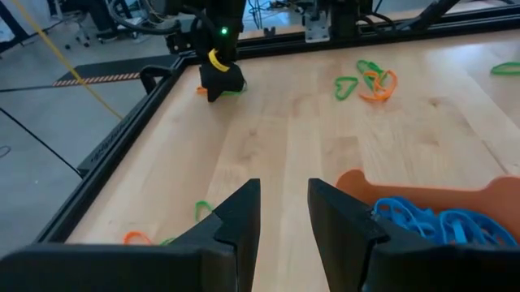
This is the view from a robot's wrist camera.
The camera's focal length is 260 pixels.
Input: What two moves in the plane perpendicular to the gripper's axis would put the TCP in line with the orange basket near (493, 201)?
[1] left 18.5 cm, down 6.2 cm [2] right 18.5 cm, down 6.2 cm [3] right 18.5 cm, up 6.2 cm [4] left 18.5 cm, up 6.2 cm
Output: 2
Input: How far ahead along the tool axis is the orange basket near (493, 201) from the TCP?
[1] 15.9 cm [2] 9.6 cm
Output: 2
